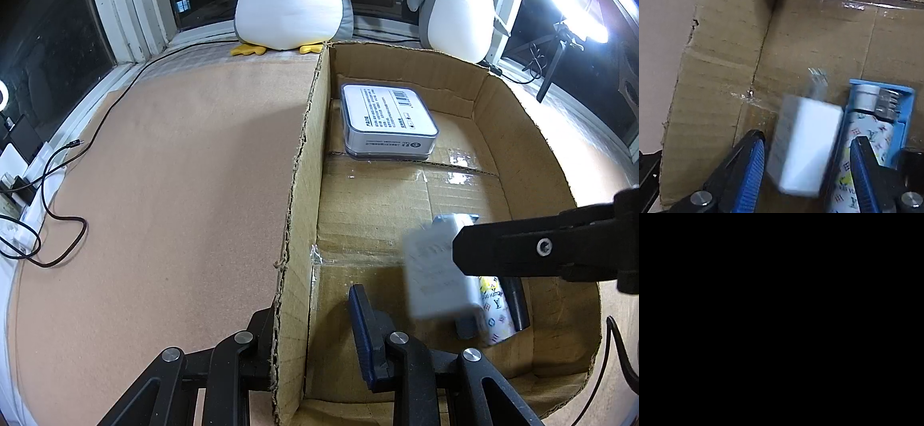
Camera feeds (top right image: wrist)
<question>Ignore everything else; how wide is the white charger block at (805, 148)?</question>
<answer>The white charger block at (805, 148) is roughly 1.3 in across.</answer>
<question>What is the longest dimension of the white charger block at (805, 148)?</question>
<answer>The overall length of the white charger block at (805, 148) works out to 2.0 in.</answer>
